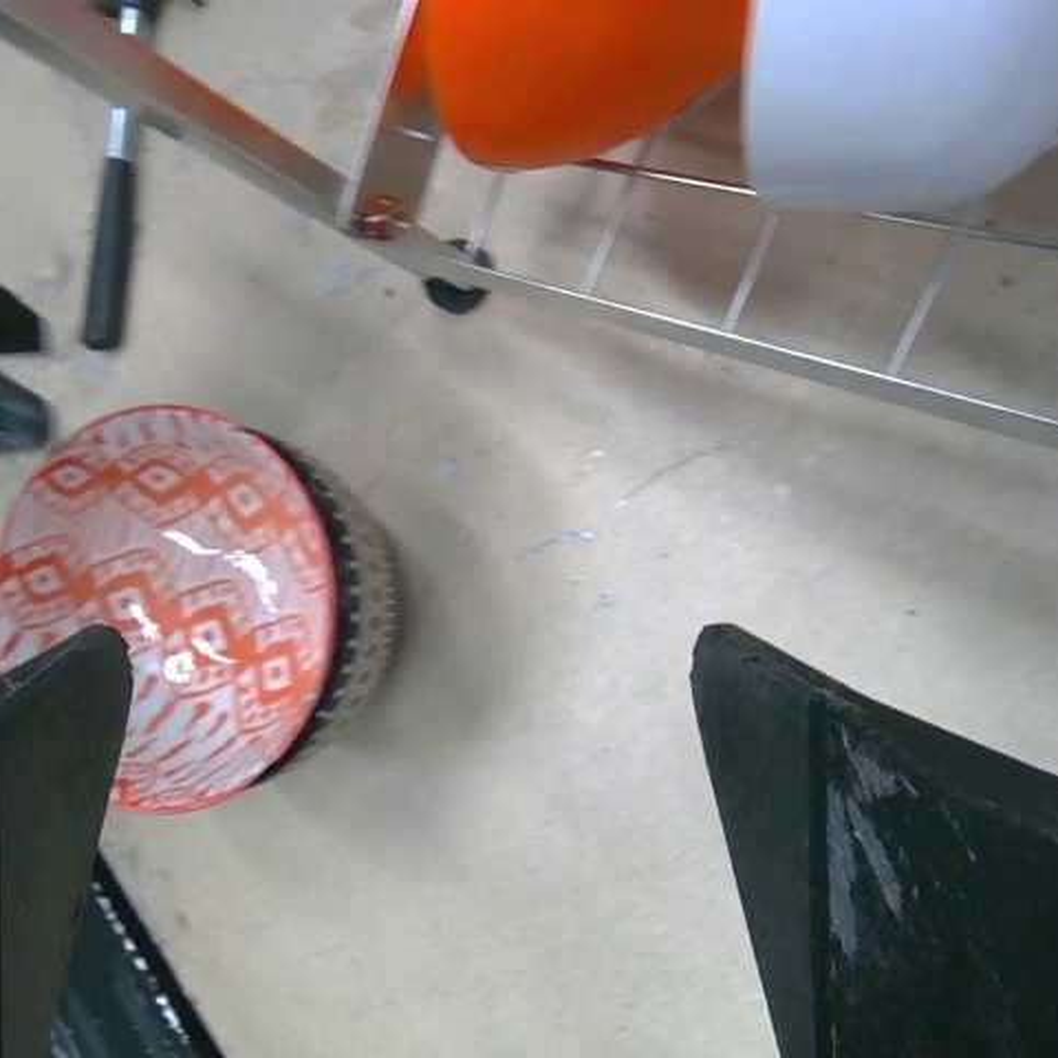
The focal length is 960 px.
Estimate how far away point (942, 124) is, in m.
0.15
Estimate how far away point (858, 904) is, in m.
0.09
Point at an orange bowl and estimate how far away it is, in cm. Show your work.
Position in the image: (563, 76)
Opposite edges: (433, 84), (715, 84)
Size in the image = 715 − 433 = 282 px
Real size ≈ 6.0 cm
Depth = focal length × real size / size in the image = 960 × 6.0 / 282 = 20.4 cm
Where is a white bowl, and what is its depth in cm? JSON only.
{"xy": [913, 98], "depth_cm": 15.1}
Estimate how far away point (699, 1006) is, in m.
0.26
